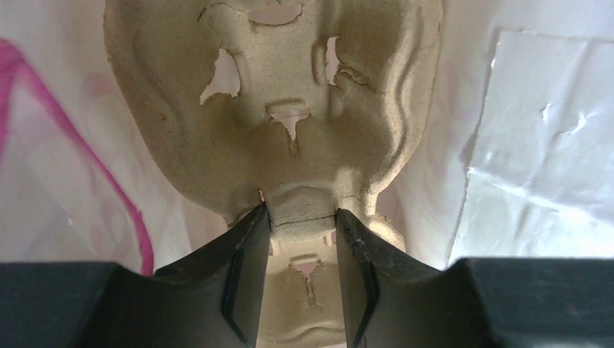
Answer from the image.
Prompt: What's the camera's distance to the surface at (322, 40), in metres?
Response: Approx. 0.124 m

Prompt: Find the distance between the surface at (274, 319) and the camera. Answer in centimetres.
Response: Approx. 16.3 cm

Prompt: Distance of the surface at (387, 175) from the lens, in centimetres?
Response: Approx. 13.3 cm

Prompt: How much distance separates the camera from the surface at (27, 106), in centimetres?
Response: Approx. 20.6 cm

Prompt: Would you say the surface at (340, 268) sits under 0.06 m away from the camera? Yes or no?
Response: No

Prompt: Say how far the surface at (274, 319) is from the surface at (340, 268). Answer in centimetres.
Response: Approx. 6.2 cm

